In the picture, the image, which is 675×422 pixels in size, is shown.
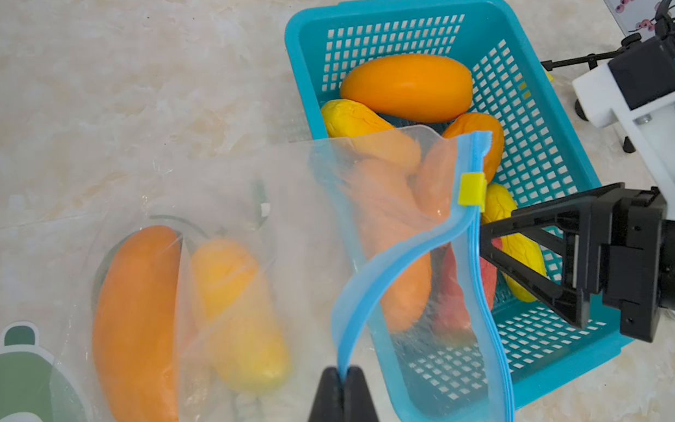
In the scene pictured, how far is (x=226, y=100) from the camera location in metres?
0.40

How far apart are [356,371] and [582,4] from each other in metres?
0.73

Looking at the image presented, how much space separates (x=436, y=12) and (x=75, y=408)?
0.47m

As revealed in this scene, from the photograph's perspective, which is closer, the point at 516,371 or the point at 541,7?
the point at 516,371

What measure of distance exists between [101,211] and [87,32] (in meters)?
0.19

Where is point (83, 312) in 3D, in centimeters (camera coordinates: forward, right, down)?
(32.7, -21.9, 8.0)

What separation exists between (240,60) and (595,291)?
1.288ft

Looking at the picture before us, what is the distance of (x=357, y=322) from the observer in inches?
3.72

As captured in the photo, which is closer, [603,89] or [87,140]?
[603,89]

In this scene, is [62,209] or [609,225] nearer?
[609,225]

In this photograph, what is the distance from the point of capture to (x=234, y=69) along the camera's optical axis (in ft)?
1.36

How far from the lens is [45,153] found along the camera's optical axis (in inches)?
13.79

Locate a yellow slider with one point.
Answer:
(471, 191)

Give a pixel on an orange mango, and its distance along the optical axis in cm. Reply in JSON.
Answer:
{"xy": [137, 328], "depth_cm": 26.9}

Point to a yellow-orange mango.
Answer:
(242, 317)

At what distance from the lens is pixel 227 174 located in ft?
1.22

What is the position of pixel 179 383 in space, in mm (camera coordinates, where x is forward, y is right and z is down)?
(272, -112, 113)

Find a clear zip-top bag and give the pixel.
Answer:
(279, 203)

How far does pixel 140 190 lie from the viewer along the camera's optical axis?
1.181 ft

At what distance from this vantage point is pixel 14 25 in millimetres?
374

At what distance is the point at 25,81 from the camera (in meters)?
0.36
